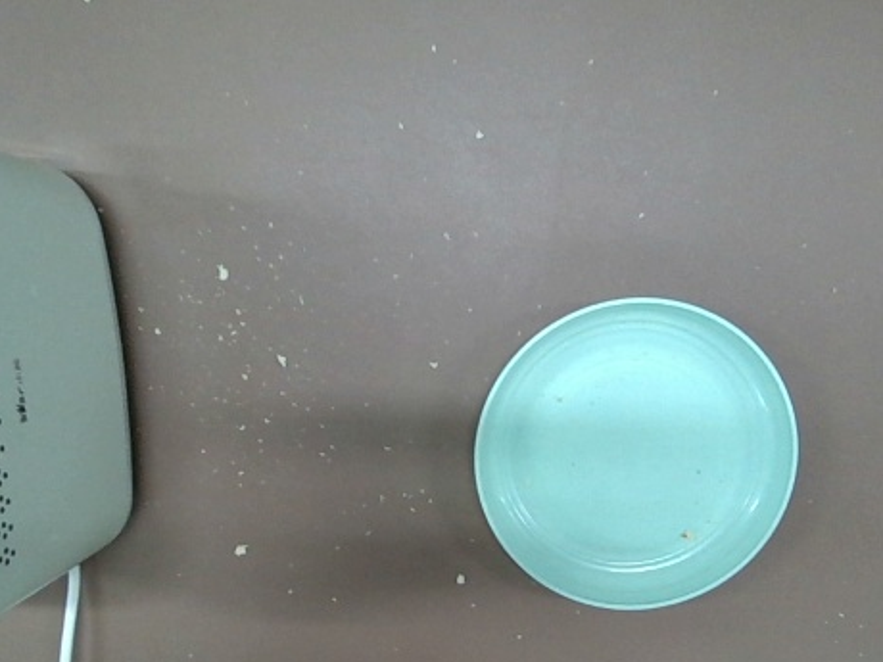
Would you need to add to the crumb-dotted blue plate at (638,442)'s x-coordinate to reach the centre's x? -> no
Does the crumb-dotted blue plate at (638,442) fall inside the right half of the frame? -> yes
